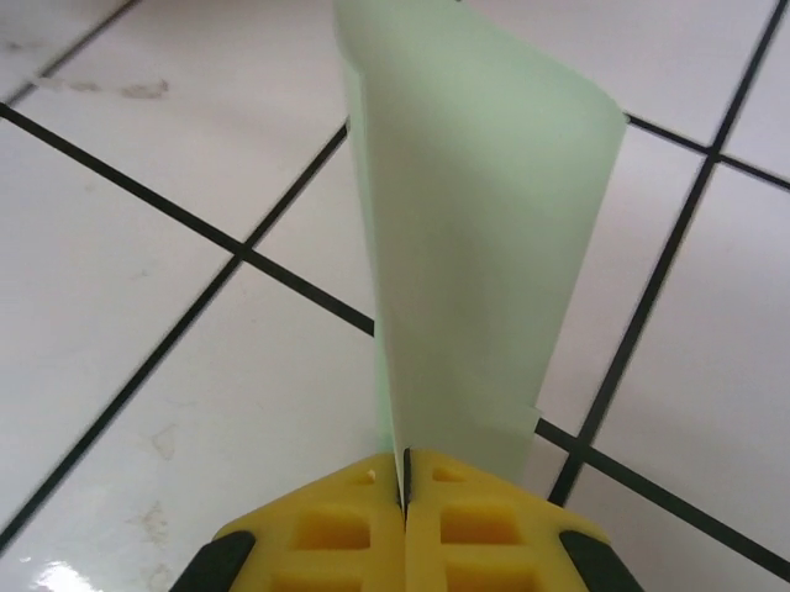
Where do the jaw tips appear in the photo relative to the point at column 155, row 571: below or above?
The jaw tips appear above the point at column 155, row 571 in the photo.

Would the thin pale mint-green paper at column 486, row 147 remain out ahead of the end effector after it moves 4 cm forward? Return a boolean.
true

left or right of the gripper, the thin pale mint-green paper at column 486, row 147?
Right, I think.

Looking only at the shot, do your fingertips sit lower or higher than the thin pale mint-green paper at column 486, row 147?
In the shot, the fingertips appear lower than the thin pale mint-green paper at column 486, row 147.

